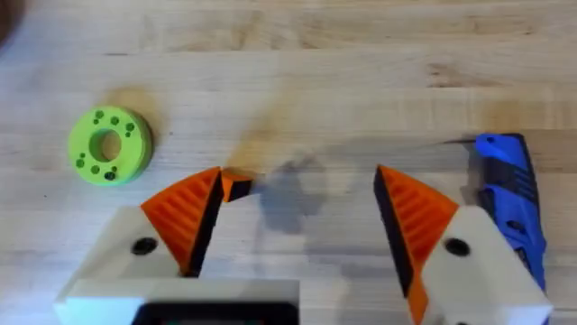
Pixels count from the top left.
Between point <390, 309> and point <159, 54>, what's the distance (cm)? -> 38.5 cm.
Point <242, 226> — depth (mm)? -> 368 mm.
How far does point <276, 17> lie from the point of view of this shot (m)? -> 0.375 m.
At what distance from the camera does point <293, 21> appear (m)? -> 0.373 m.
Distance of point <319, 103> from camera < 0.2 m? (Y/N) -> N.
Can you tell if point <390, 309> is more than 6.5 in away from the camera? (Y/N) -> Y.
